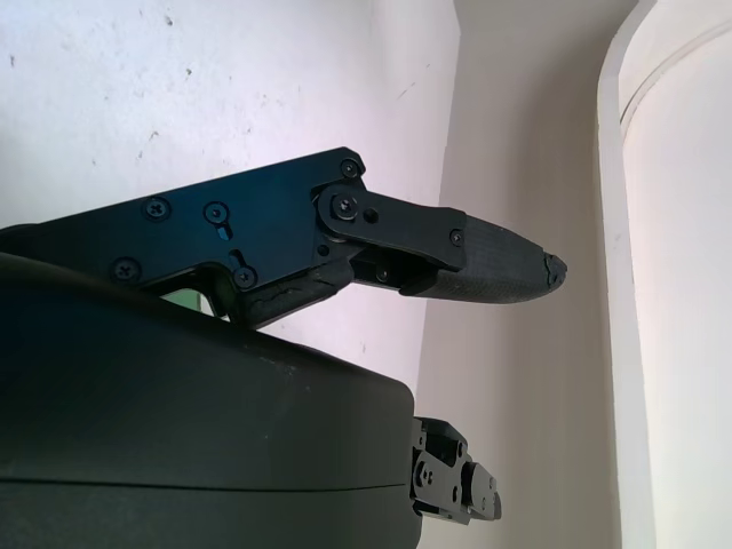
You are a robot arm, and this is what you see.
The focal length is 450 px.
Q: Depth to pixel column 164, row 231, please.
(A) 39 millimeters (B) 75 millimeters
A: B
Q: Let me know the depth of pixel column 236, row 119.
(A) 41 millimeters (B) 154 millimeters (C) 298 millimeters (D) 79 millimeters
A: C
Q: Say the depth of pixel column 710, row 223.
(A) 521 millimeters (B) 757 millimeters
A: B
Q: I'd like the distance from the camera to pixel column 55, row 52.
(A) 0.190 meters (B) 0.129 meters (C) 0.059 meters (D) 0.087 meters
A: A
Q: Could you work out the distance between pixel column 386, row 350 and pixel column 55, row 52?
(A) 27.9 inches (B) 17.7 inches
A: B
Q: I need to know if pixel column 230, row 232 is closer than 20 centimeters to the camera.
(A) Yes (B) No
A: A
